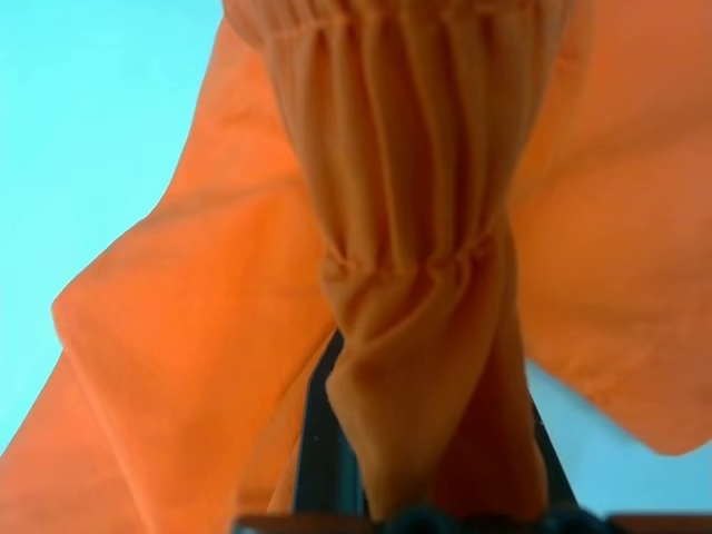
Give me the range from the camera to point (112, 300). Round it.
0.13 meters
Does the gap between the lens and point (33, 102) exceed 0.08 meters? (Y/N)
Y
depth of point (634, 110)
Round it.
0.12 meters
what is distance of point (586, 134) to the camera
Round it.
0.12 meters
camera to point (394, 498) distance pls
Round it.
0.07 meters
